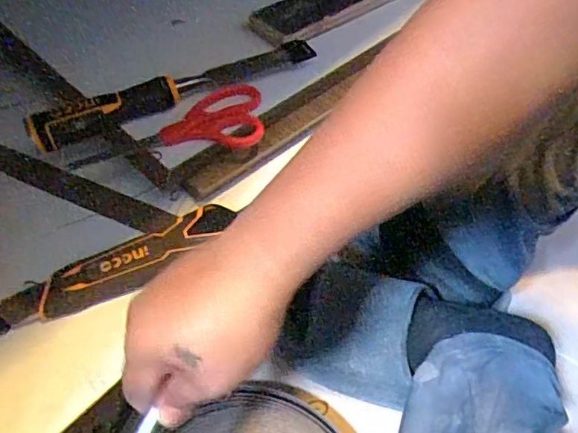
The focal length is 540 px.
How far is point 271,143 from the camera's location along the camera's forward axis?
1.621ft

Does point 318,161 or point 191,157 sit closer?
point 318,161

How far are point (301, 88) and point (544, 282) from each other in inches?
13.14

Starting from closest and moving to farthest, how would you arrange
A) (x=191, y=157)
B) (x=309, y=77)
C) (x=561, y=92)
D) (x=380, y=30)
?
(x=561, y=92), (x=191, y=157), (x=309, y=77), (x=380, y=30)

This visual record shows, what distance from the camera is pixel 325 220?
28.0cm

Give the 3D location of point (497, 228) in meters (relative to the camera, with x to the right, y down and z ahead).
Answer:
(0.190, 0.011, 0.495)

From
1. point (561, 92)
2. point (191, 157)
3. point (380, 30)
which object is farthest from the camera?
point (380, 30)

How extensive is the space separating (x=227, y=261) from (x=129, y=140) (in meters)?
0.23

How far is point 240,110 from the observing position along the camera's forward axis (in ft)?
1.63

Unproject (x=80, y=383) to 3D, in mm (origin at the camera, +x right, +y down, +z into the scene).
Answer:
(-148, 119, 385)

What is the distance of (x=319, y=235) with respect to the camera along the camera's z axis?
281 mm

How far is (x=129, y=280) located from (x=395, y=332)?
0.725 feet

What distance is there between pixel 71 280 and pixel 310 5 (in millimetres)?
394

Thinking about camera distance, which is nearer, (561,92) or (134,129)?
(561,92)

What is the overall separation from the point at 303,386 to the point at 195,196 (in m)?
0.21

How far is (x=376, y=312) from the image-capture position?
474 mm

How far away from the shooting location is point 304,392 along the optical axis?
519mm

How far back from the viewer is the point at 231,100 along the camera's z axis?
0.50 metres

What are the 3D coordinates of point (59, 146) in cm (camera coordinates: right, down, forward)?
(-19.6, -6.0, 46.4)

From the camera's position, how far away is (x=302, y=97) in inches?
20.27

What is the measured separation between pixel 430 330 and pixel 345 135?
0.778 feet

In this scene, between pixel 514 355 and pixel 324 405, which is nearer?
pixel 514 355

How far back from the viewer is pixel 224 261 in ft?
0.95
